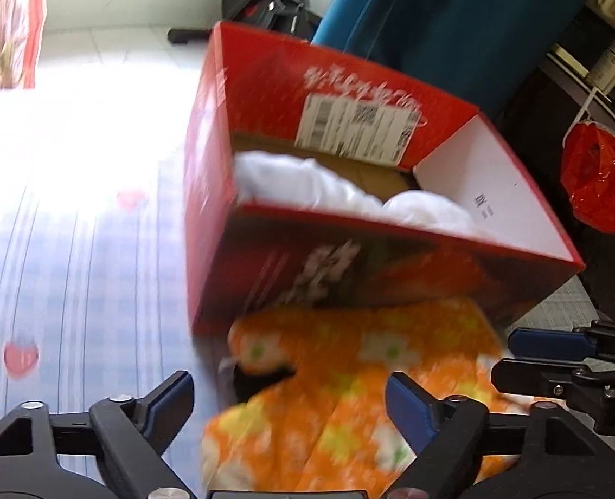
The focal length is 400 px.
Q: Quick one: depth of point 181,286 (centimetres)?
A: It's 27.3 cm away.
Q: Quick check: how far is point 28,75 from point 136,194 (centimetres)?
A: It's about 71.5 cm.
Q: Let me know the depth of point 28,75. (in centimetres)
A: It's roughly 69.7 cm from the lens.
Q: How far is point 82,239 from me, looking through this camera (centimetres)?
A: Looks like 26.3 cm.
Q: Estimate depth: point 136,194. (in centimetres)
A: I'd say 31.3 cm.
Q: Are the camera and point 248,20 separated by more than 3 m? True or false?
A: false
